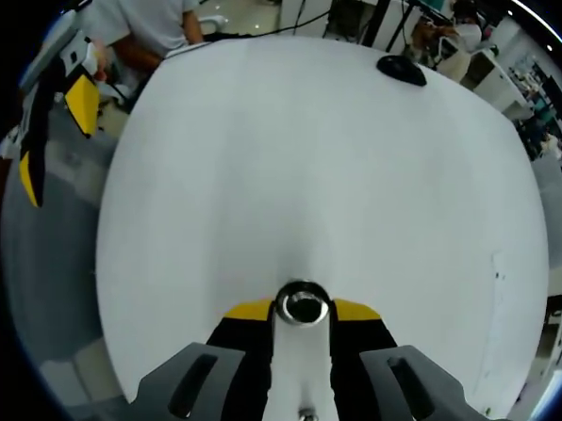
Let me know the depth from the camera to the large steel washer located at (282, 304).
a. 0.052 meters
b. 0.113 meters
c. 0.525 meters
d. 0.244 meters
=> b. 0.113 meters
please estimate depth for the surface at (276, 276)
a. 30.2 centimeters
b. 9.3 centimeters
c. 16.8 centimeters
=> c. 16.8 centimeters
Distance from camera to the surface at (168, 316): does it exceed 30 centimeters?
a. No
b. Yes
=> a. No
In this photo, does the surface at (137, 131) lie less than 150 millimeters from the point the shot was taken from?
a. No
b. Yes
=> a. No
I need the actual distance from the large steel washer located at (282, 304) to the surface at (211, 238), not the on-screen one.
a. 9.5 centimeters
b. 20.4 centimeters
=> a. 9.5 centimeters
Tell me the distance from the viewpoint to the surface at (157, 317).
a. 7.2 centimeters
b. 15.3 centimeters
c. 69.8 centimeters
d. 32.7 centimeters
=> b. 15.3 centimeters
